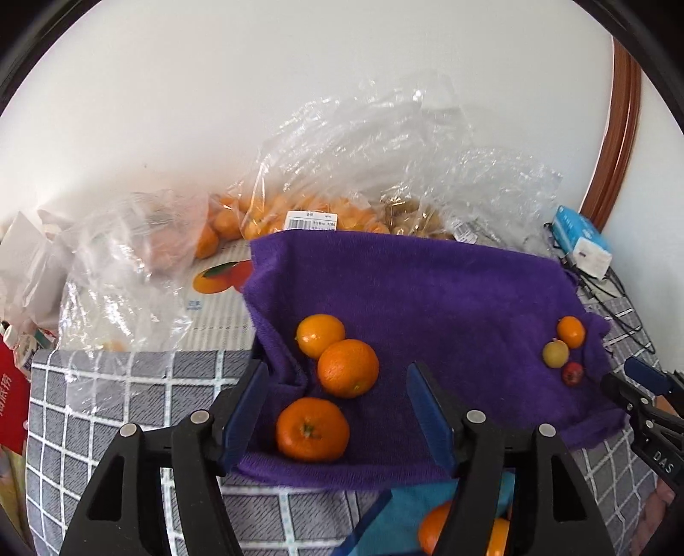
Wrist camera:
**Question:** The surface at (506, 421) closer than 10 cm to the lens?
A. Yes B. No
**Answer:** B

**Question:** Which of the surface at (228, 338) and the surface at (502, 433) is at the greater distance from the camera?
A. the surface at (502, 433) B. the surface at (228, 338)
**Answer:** B

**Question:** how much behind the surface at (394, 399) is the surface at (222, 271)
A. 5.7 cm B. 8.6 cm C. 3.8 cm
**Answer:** B

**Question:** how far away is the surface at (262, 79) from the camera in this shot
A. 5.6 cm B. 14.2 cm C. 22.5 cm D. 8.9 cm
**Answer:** C

